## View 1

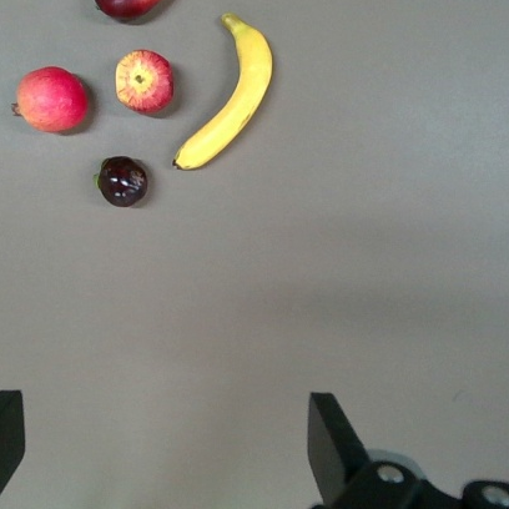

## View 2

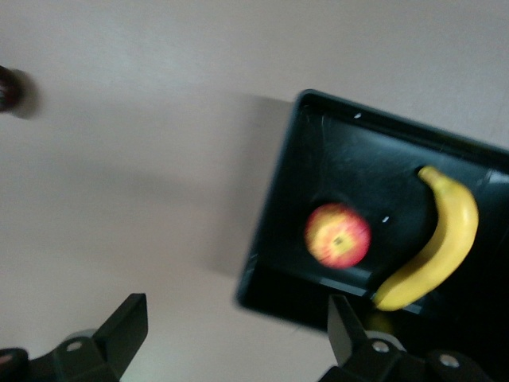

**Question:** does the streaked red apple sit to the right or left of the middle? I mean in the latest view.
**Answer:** right

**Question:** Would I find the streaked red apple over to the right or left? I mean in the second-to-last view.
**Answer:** left

